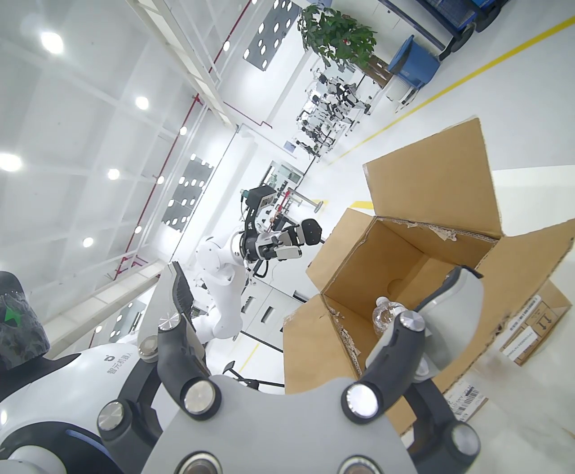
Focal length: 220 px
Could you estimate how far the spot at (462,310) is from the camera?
Depth: 7.1 cm.
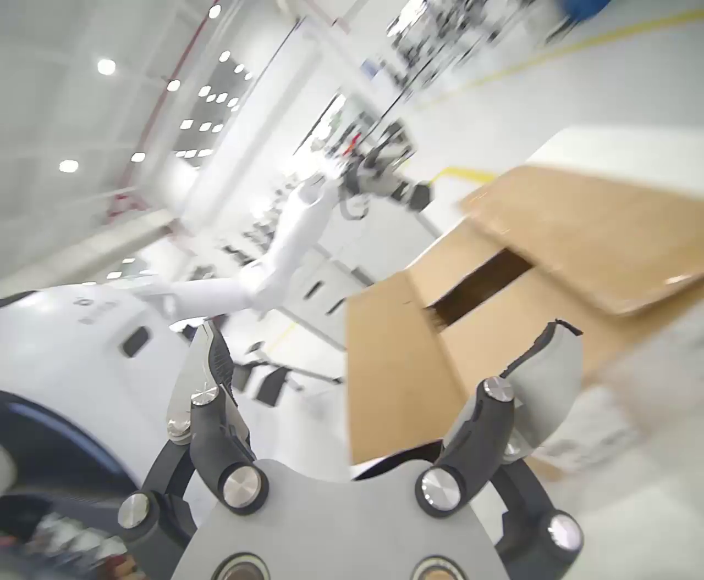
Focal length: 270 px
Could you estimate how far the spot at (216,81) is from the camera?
Depth: 440.8 cm.
